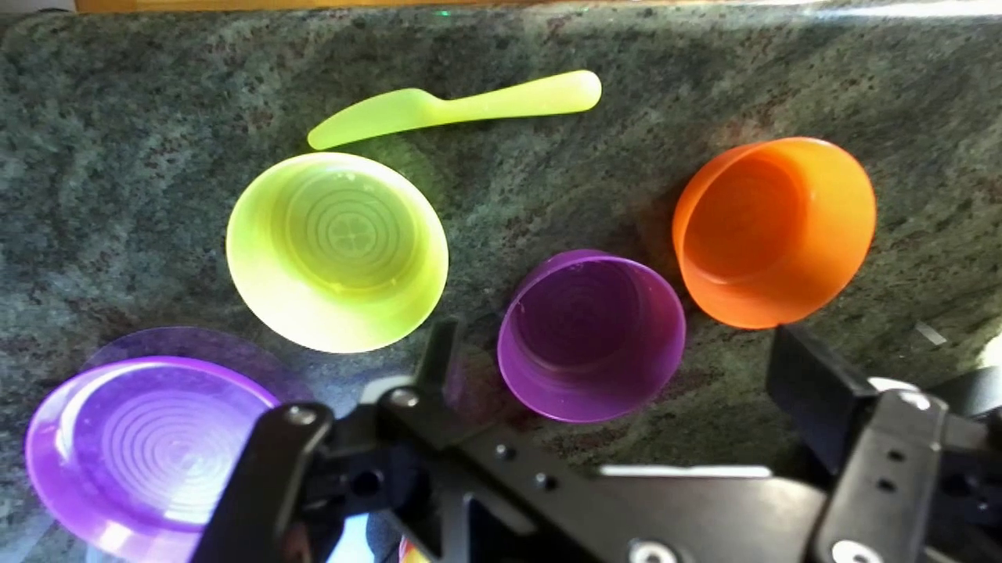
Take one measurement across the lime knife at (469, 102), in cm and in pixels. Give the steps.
Physical size: about 16.6 cm
Edges: (317, 125), (600, 84)
Size in the image = sqrt((600 - 317)^2 + (125 - 84)^2) = 286 px
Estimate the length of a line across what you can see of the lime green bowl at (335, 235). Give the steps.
Physical size: about 12.2 cm
Edges: (226, 252), (447, 252)
Size in the image = 447 - 226 = 221 px
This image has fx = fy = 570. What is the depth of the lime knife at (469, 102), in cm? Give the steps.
Depth = focal length * physical size / size in the image = 570 * 16.6 / 286 = 33.1 cm
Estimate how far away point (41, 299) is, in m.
0.36
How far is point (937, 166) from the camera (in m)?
0.38
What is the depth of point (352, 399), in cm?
41.5
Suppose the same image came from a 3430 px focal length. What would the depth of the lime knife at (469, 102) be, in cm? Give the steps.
Depth = focal length * physical size / size in the image = 3430 * 16.6 / 286 = 199.1 cm
